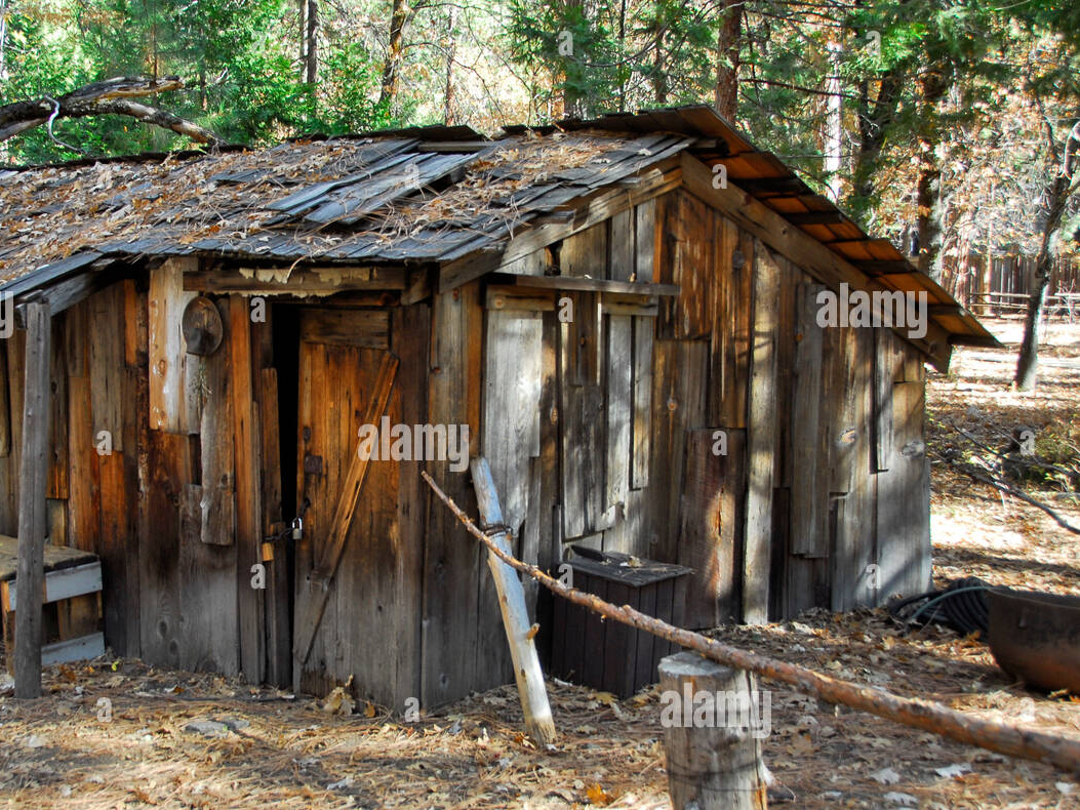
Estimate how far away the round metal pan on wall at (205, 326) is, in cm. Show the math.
Endpoints: (202, 295), (202, 357)
True span ≈ 39.7 cm
Span in the image = 357 - 295 = 62 px
Focal length ≈ 1090 px
Depth = focal length * true span / span in the image = 1090 * 39.7 / 62 = 698.0 cm
